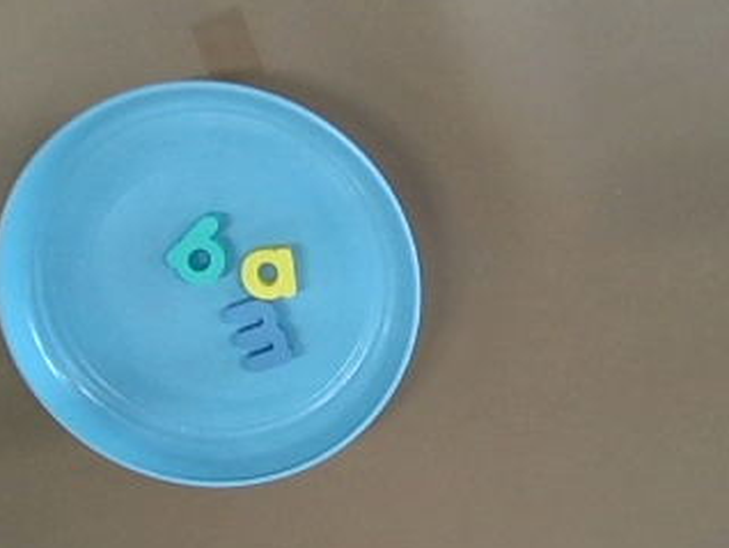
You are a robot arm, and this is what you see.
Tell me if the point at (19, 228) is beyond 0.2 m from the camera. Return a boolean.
true
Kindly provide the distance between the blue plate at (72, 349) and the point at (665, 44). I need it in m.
about 0.307 m
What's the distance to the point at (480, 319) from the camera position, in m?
about 0.438 m
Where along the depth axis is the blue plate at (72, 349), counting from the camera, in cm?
about 42.6 cm
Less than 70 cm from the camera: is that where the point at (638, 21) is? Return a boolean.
true
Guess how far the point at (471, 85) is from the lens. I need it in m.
about 0.404 m
